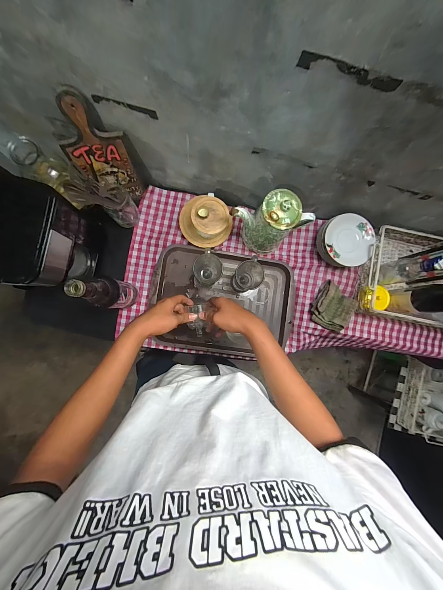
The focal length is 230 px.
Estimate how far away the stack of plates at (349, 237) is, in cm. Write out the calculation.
Opposite edges: (315, 240), (375, 240)
Physical size ≈ 18.0 cm
Size in the image = 375 - 315 = 60 px
Distance = focal length * physical size / size in the image = 230 * 18.0 / 60 = 69.0 cm
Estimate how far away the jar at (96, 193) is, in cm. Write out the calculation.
Opposite edges: (64, 181), (139, 216)
Physical size ≈ 21.5 cm
Size in the image = sqrt((139 - 64)^2 + (216 - 181)^2) = 83 px
Distance = focal length * physical size / size in the image = 230 * 21.5 / 83 = 59.6 cm
